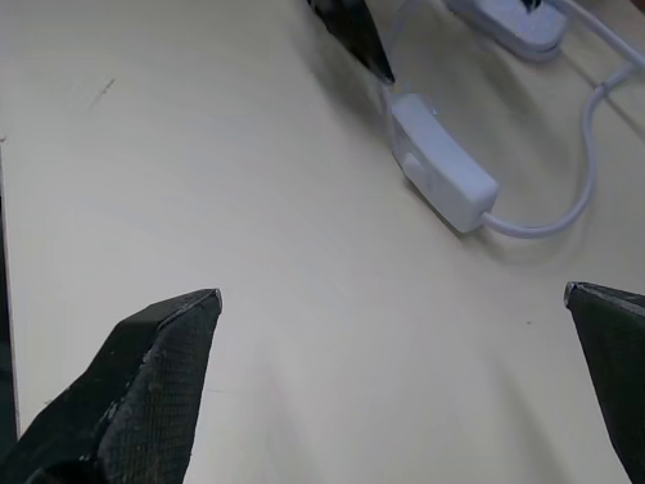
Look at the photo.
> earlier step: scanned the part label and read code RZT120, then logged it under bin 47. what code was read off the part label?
it was RZT120
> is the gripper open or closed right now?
it's open, with a wide gap between the two fingers.
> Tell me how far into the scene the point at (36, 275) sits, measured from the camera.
Roughly 18.4 centimeters.
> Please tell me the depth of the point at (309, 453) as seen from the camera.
Roughly 16.2 centimeters.
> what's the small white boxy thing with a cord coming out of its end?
looks like an inline cord switch
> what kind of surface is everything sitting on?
it's a plain, pale off-white surface with a few small marks on it.
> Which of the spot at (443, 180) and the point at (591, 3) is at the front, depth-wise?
The spot at (443, 180).
